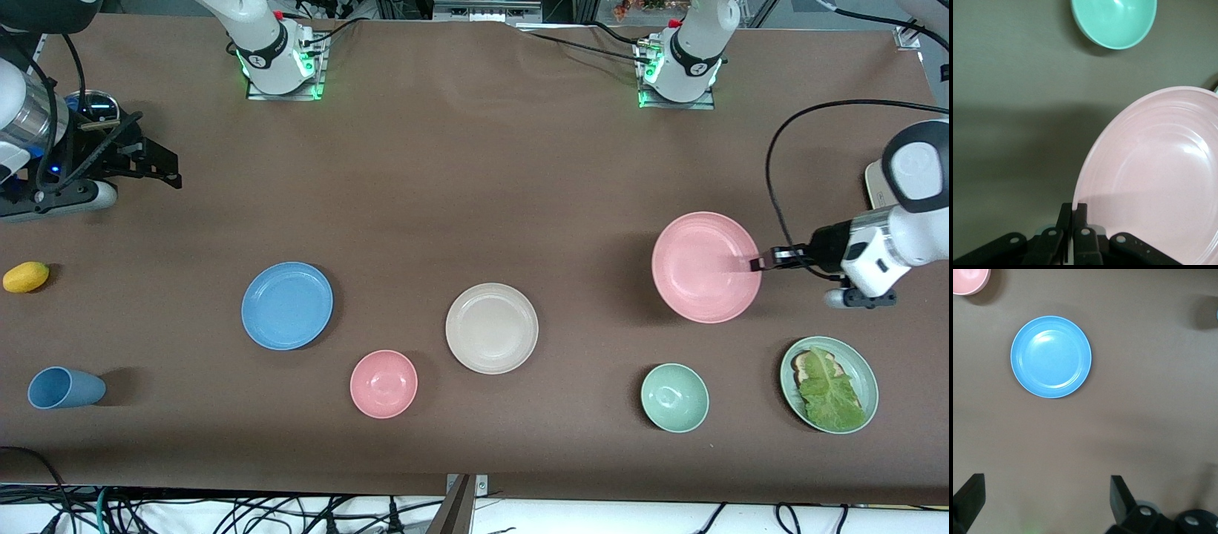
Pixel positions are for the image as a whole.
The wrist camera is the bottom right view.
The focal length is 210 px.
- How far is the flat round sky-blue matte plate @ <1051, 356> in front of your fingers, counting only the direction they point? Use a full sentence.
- Along the gripper's pointing direction, the flat round sky-blue matte plate @ <1051, 356> lies ahead of the fingertips by 39.3 centimetres.
